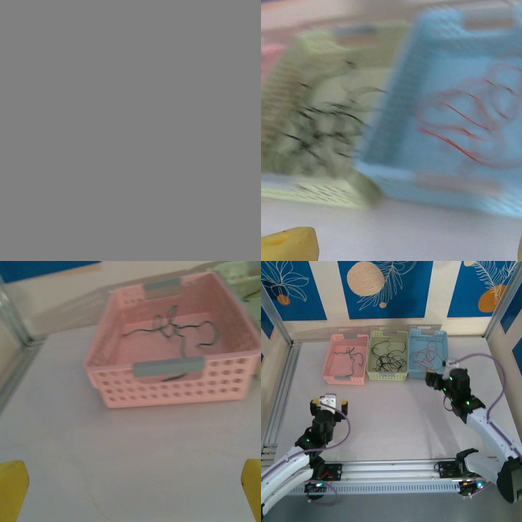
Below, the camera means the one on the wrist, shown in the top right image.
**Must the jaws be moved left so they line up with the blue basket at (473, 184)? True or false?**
False

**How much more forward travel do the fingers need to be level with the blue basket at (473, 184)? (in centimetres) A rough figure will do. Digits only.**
13

